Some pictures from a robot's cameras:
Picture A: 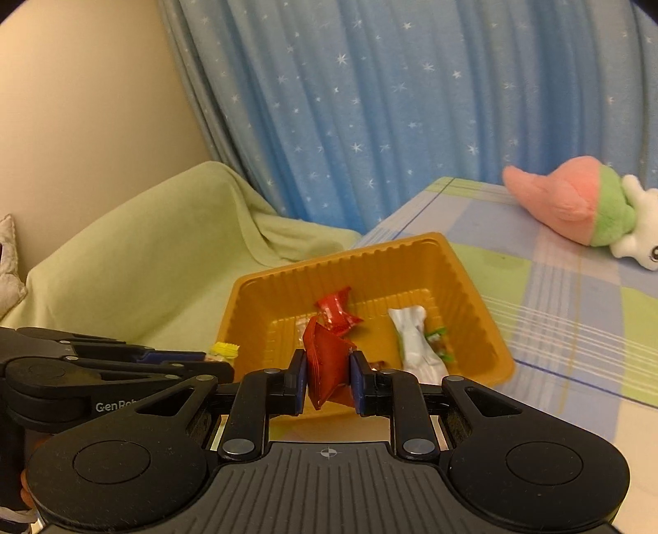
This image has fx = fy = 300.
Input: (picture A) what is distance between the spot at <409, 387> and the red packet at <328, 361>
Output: 5.3 cm
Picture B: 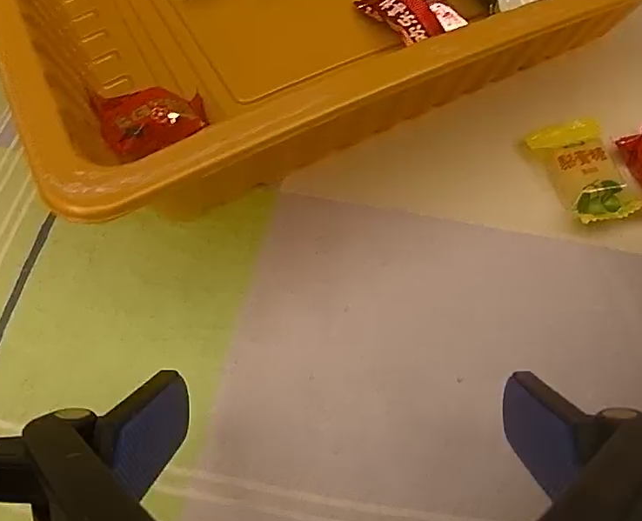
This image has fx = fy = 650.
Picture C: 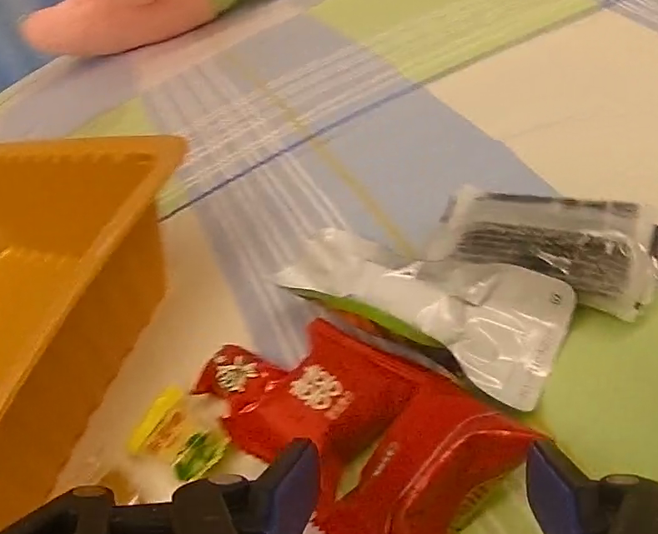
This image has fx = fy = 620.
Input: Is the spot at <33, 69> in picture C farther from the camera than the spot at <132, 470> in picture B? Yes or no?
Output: yes
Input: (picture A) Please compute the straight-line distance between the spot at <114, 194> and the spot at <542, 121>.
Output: 144.0 cm
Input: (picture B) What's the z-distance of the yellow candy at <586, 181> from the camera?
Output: 21.3 cm
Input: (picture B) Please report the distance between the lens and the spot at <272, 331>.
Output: 19.9 cm
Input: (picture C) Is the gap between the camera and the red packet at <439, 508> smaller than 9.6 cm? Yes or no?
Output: no
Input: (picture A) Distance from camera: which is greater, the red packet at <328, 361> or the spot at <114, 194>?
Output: the spot at <114, 194>
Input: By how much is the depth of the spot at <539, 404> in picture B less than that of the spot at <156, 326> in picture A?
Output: 91.4 cm
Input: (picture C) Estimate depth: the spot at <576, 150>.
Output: 27.5 cm
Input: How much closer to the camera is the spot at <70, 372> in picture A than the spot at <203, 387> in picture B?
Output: 9.9 cm
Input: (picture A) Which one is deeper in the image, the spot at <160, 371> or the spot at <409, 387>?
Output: the spot at <160, 371>
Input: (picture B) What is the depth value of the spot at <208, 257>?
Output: 21.0 cm
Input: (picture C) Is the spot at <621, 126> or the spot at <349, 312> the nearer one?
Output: the spot at <349, 312>
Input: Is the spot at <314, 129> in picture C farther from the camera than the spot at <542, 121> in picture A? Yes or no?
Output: no
